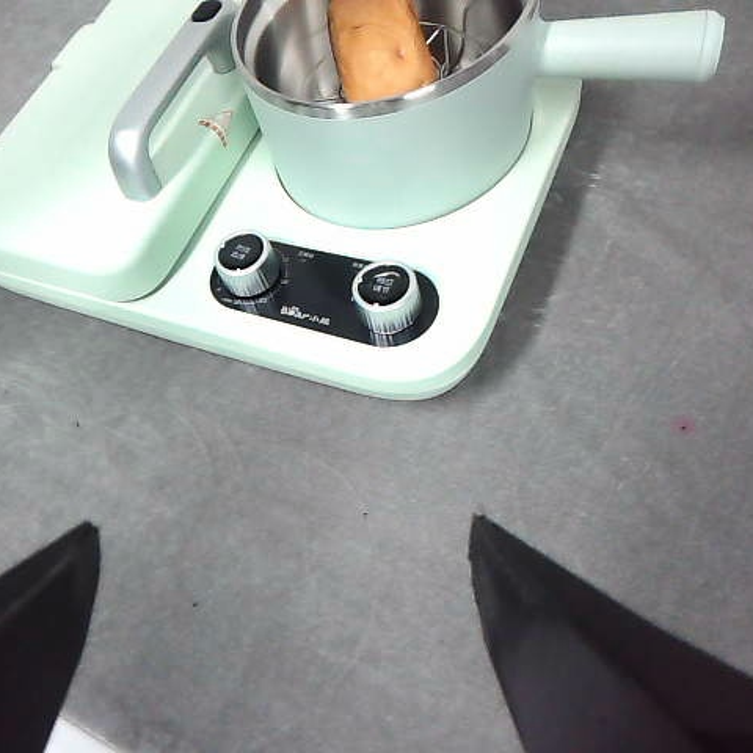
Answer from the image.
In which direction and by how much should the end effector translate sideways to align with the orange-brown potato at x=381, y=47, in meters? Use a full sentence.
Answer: Measured sideways from the fingers, the position of the orange-brown potato at x=381, y=47 is 0.051 meters right.
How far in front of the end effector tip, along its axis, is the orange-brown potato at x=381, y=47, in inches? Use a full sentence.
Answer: The fingertips would come level with the orange-brown potato at x=381, y=47 after a forward move of 11.4 inches.
